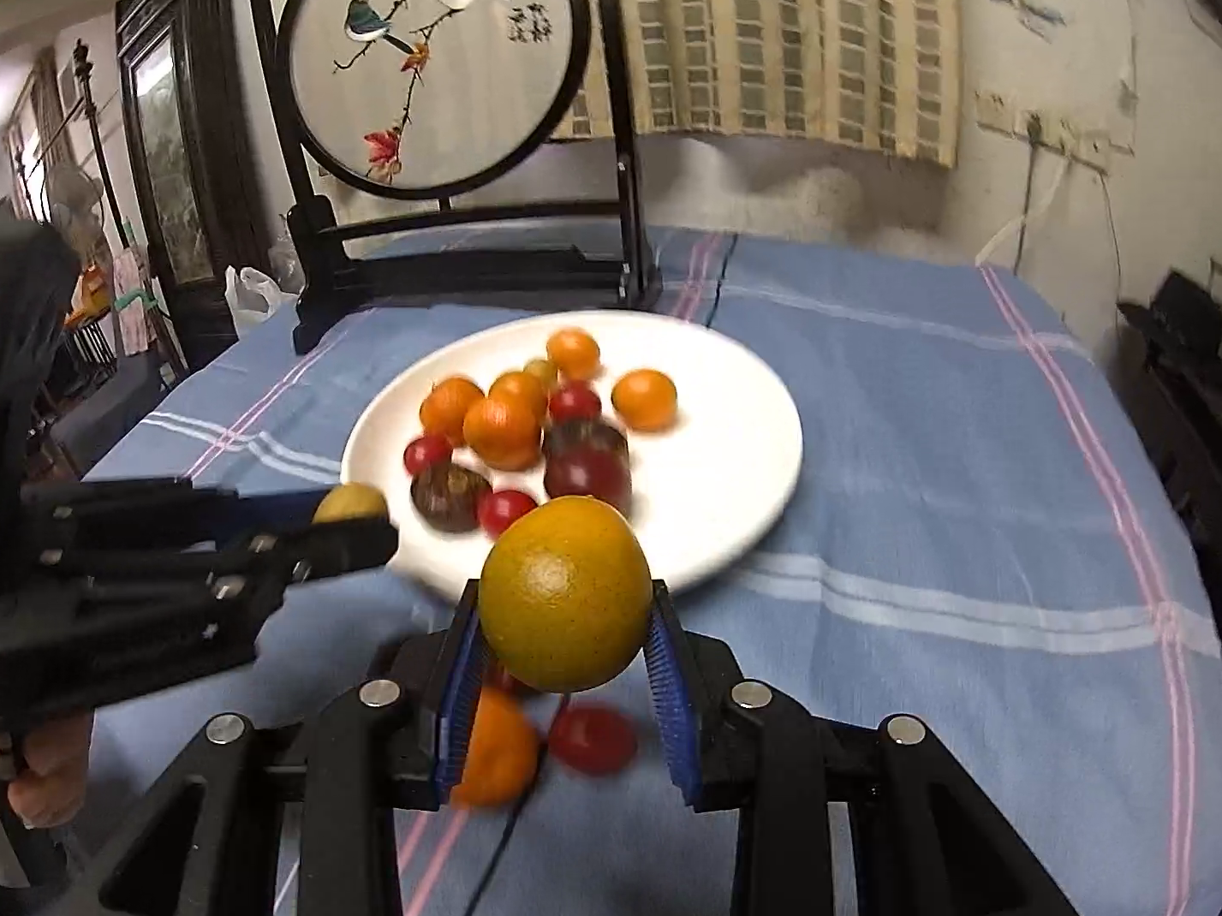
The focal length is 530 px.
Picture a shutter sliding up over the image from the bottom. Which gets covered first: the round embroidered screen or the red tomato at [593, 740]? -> The red tomato
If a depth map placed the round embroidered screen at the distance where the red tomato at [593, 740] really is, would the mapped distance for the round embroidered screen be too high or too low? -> Too low
